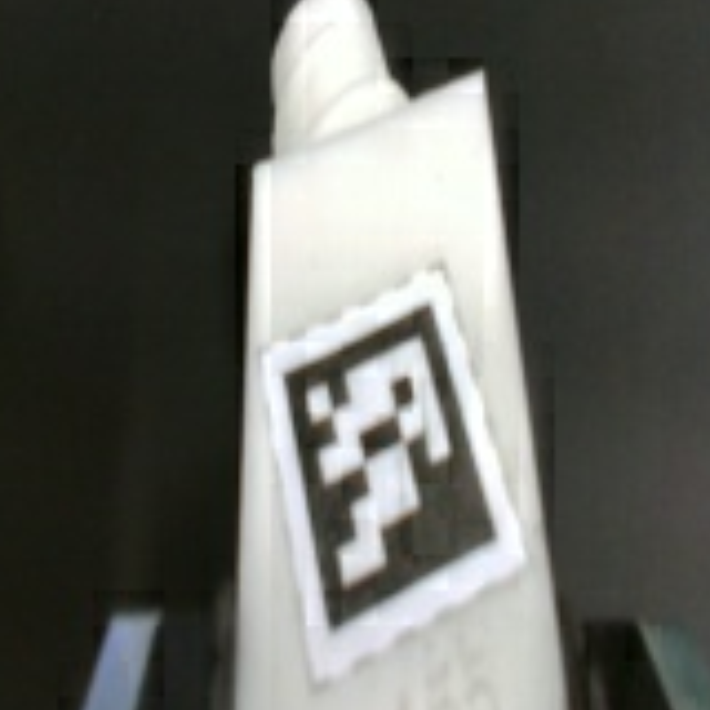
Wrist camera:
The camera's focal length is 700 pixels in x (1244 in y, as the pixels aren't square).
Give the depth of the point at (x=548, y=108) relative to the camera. 5.8 in
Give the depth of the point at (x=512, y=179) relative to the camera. 5.6 in
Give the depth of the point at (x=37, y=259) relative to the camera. 5.5 in
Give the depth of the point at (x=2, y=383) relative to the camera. 5.1 in
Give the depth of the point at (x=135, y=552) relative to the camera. 4.6 in
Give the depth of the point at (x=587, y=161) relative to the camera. 5.6 in
